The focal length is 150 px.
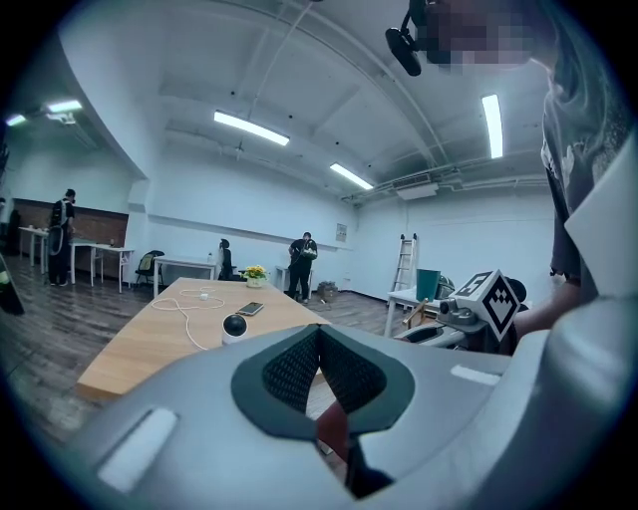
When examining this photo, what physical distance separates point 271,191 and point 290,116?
1.75 metres

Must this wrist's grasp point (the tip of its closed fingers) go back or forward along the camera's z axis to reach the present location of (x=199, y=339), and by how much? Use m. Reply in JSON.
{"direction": "forward", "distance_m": 0.250}

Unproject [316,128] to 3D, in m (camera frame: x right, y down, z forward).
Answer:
(-0.021, -2.316, 2.377)

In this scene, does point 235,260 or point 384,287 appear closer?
point 235,260

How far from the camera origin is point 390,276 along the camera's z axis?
150.70 inches

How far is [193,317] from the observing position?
47.7 centimetres

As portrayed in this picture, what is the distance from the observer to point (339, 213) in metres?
4.67

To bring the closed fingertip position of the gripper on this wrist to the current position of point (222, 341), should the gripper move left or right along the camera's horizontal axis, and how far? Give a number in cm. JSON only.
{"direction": "left", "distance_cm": 26.6}

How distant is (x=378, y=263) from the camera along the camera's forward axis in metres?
4.19

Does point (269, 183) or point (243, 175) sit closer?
point (243, 175)

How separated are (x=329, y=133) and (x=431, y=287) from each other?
10.008ft

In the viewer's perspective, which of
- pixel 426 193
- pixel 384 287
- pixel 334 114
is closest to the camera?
pixel 334 114

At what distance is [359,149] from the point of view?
283.5 cm

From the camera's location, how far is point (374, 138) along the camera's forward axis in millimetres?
2458

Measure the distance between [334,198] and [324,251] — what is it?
66.52 inches

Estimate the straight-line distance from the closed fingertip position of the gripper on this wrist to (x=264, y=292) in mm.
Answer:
1073

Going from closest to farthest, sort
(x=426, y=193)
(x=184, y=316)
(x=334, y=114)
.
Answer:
1. (x=184, y=316)
2. (x=334, y=114)
3. (x=426, y=193)

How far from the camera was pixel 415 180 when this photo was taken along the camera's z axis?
275.1 cm

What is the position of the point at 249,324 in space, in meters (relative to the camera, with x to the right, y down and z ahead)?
(-0.276, 0.297, 0.546)

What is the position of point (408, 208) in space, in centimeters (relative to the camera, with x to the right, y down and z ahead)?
(246.7, -116.6, 365.6)

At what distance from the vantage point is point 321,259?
4.42 meters

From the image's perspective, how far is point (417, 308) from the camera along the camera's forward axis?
3.021ft

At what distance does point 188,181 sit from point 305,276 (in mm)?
3218

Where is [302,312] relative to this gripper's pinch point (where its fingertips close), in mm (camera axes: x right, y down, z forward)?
(-89, 277, 666)

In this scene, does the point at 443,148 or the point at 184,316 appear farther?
the point at 443,148

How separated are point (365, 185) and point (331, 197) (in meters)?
1.45

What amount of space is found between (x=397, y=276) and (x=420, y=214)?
1711 millimetres
